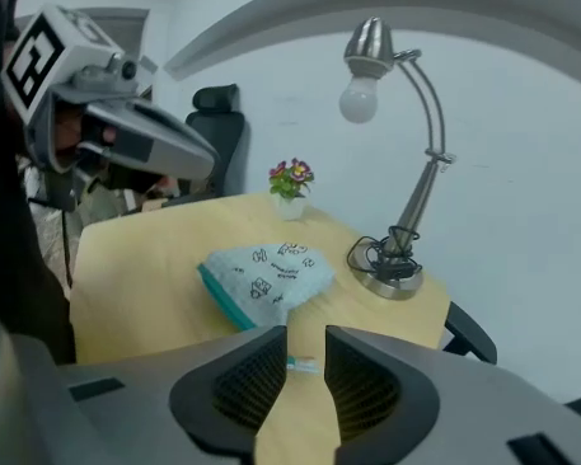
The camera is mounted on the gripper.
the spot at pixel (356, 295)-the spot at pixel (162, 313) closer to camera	The spot at pixel (162, 313).
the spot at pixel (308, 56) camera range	59.3 centimeters.
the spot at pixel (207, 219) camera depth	44.5 centimeters.
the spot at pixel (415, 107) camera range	43.0 centimeters.
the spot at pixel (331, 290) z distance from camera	31.0 centimeters.
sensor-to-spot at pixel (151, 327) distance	20.5 centimeters.
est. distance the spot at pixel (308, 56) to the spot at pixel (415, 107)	47.1 centimeters.
